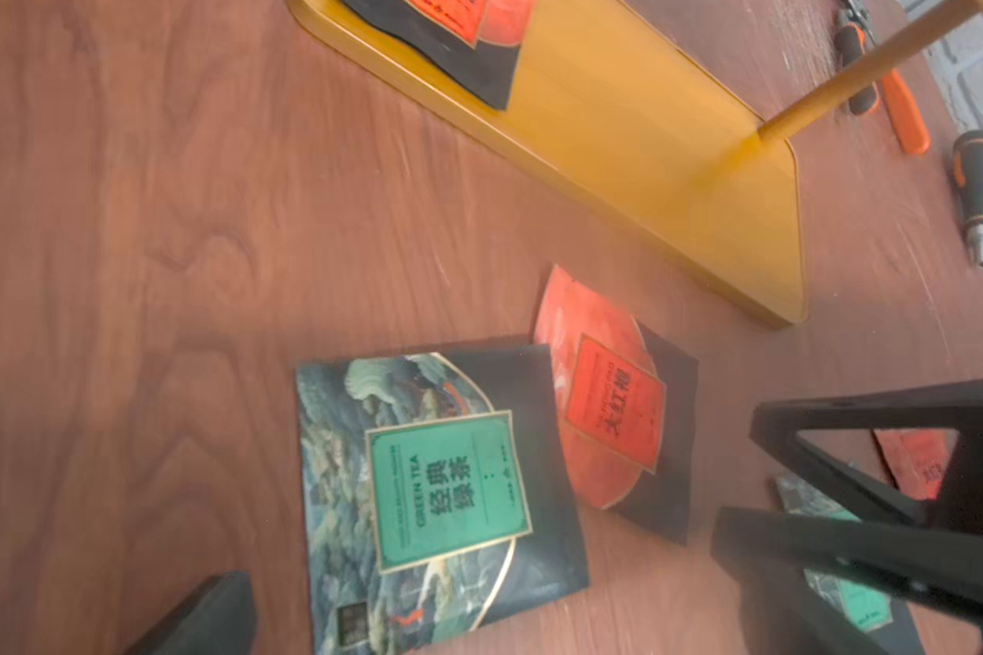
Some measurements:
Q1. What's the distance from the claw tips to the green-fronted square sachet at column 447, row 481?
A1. about 76 millimeters

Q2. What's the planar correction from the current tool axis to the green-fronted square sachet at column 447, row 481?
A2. 17 millimeters to the left; 40 millimeters down

